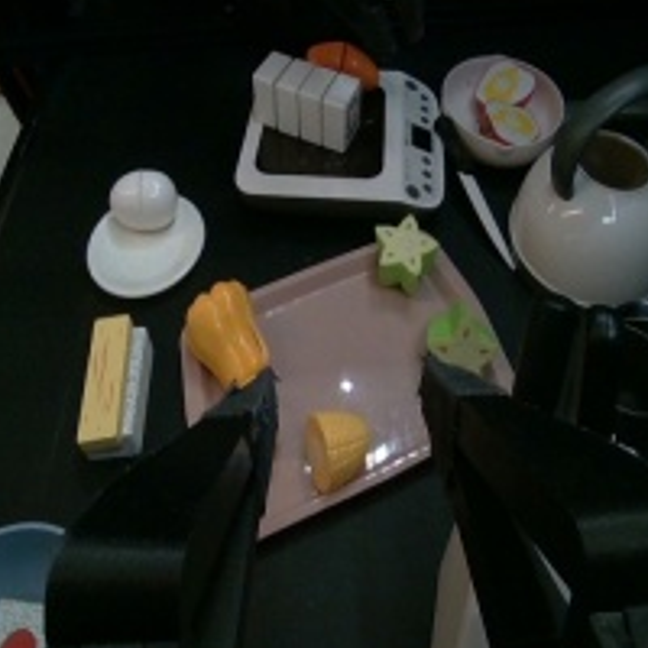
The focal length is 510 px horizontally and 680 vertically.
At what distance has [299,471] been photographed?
1.007 feet

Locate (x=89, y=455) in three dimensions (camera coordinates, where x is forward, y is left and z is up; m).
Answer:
(0.305, 0.141, -0.059)

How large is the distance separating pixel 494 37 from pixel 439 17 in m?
0.062

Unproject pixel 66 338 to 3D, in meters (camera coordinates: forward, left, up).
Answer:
(0.363, 0.184, -0.008)

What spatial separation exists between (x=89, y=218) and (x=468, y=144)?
12.79 inches

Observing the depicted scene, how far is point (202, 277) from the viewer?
0.389 meters

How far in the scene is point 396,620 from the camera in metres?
0.269

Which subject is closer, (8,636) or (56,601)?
(56,601)

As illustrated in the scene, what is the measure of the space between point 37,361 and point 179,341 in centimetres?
10.0

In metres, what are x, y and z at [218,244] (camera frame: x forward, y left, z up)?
(0.407, 0.084, 0.047)

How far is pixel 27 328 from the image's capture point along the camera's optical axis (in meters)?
0.368

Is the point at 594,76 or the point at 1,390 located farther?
the point at 594,76

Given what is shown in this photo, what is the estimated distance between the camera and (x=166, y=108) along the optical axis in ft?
1.675

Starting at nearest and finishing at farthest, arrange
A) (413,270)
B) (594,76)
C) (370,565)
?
(370,565) → (413,270) → (594,76)

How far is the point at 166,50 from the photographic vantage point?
1.852 ft

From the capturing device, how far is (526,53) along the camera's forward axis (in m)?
0.535

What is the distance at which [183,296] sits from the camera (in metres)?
0.379

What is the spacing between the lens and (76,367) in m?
0.350

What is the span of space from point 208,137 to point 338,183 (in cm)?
15.4

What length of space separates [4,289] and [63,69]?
253mm

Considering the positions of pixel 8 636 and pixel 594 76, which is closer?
pixel 8 636

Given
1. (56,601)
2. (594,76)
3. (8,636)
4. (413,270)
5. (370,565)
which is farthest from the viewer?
(594,76)

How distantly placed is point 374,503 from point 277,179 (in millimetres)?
207
